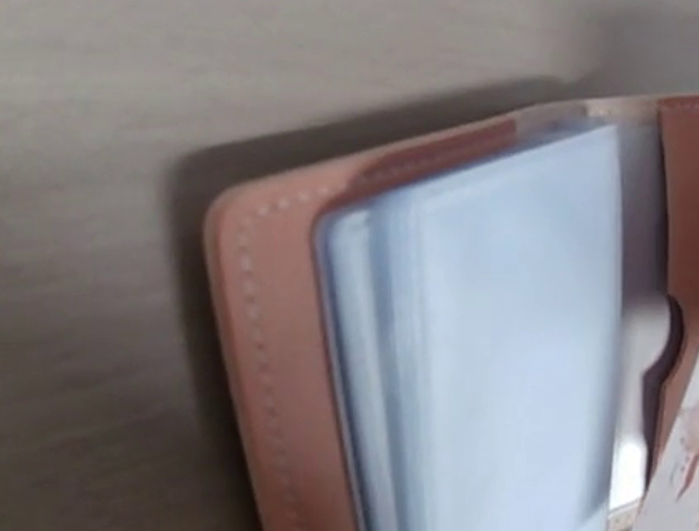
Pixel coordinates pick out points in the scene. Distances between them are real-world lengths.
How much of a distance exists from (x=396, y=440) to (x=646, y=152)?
79 mm

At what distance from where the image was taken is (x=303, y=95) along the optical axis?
87 mm

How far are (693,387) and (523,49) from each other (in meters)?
0.068

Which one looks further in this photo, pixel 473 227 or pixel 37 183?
pixel 473 227

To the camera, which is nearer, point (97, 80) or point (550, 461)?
point (97, 80)

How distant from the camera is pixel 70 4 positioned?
0.064 m

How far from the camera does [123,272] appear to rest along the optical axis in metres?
0.073

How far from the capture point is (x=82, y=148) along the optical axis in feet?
0.223

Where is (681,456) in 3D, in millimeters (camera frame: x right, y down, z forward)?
(62, 35, 117)

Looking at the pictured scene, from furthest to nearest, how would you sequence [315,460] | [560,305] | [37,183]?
1. [560,305]
2. [315,460]
3. [37,183]

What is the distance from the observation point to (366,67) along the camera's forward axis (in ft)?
0.305

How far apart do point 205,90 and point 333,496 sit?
53 mm

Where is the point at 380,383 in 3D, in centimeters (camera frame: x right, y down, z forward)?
(0.4, 1.5, 8.7)

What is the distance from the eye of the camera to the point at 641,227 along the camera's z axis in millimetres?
130

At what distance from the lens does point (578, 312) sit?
0.113 m

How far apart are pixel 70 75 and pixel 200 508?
5.4 cm

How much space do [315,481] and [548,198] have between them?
53 millimetres

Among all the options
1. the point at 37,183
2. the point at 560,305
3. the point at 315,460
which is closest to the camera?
the point at 37,183

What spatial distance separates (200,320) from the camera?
0.081 meters

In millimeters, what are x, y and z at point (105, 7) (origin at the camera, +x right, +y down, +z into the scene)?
(-26, -27, 67)

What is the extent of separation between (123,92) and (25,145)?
0.012 m

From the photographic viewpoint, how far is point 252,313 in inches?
3.07

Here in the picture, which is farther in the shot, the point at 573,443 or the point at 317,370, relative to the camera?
the point at 573,443
